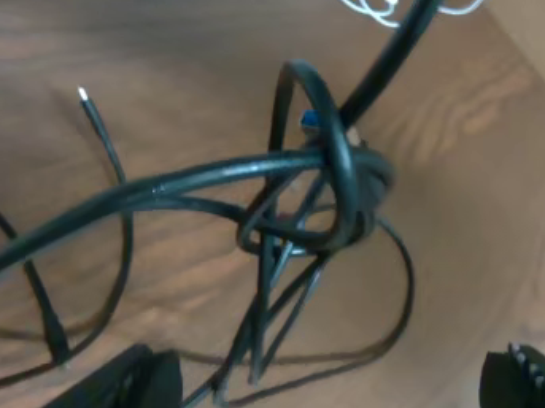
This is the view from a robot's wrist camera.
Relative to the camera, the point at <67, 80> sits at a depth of 386 millimeters.
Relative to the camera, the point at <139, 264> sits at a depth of 347 millimeters.
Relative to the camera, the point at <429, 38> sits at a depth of 644 millimeters.
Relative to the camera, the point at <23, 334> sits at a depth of 302 millimeters.
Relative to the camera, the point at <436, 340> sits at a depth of 426 millimeters.
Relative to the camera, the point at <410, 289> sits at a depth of 437 millimeters.
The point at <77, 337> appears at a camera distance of 312 millimeters.
